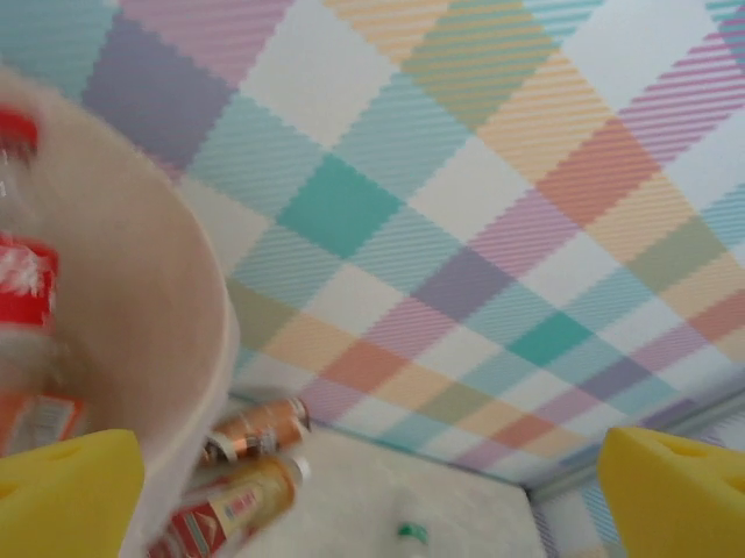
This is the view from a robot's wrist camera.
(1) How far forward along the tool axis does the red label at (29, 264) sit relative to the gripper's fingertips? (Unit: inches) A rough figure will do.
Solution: 6 in
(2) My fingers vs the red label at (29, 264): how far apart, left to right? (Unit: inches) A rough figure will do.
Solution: 7 in left
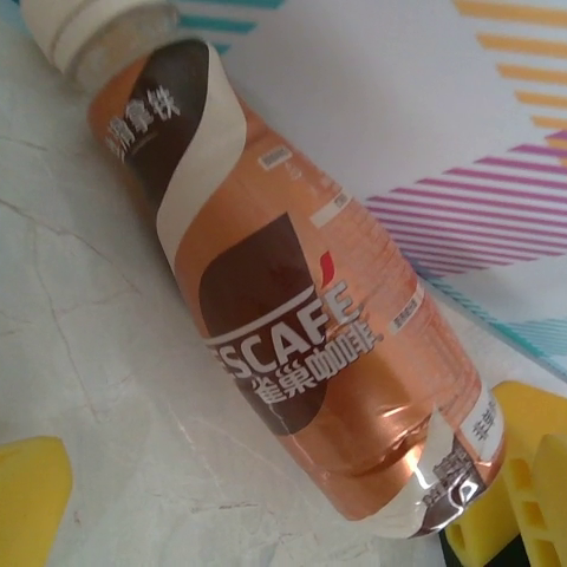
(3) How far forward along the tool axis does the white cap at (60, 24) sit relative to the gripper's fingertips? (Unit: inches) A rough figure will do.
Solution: 2 in
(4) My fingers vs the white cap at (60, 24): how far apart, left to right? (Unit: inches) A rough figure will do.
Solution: 2 in left
